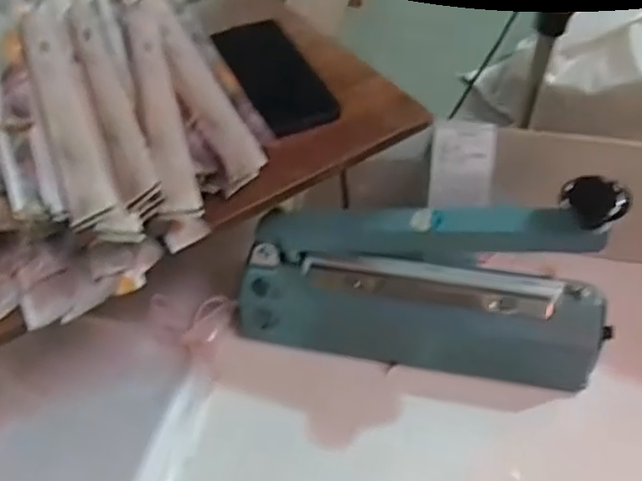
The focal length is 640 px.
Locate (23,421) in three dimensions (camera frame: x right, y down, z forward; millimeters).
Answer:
(-249, 151, 536)

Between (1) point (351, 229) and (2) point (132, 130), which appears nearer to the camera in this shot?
(2) point (132, 130)

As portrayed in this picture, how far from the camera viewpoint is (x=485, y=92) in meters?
1.69

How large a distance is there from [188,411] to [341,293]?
16.2cm

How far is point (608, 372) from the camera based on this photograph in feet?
1.89

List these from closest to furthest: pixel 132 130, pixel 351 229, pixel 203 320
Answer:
pixel 132 130, pixel 351 229, pixel 203 320

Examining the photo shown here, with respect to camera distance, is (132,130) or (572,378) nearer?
(132,130)

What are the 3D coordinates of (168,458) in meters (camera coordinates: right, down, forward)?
(-0.120, 0.173, 0.508)

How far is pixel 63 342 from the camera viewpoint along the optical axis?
573 mm

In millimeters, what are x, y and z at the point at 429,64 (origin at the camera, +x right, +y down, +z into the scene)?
(337, -547, 1993)

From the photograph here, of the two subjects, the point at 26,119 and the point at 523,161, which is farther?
the point at 523,161

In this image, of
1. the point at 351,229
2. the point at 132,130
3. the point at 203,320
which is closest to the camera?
the point at 132,130

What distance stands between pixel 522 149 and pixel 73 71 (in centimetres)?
39.1

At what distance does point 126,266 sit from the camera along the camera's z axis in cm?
45.1

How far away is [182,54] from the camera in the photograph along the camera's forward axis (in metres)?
0.58

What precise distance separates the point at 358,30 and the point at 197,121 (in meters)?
1.68

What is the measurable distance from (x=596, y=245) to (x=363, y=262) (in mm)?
183

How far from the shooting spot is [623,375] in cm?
57.4

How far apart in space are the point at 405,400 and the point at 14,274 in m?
0.33

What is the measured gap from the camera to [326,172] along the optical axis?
530mm

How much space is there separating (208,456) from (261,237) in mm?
183

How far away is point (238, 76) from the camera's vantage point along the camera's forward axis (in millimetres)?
585

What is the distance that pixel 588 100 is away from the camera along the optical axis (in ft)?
4.97
